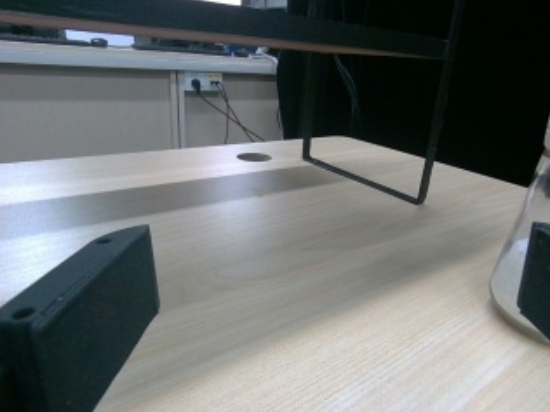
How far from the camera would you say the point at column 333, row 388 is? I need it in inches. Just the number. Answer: 6.9
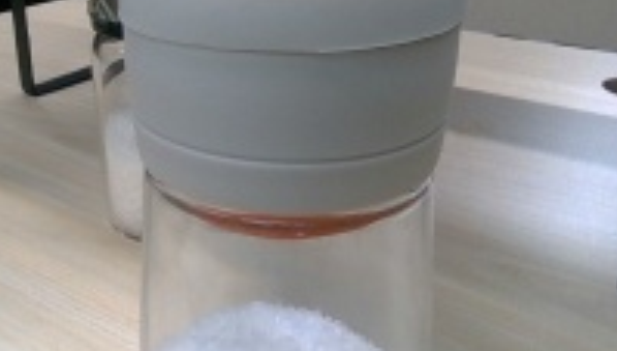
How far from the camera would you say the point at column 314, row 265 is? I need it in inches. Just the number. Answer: 4.4
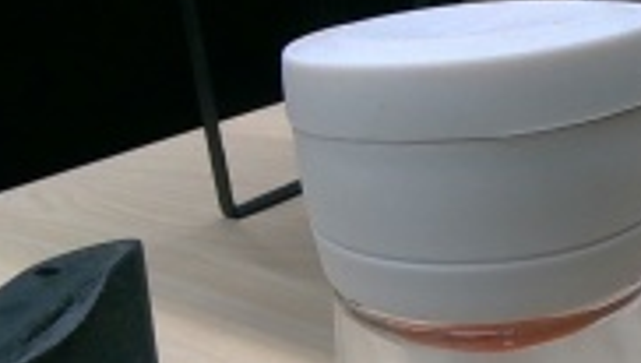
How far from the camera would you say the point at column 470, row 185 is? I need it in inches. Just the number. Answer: 3.8
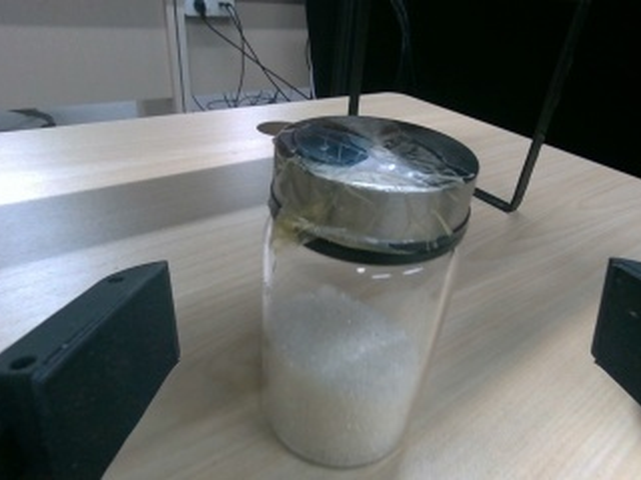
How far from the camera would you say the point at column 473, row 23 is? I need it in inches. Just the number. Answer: 46.6
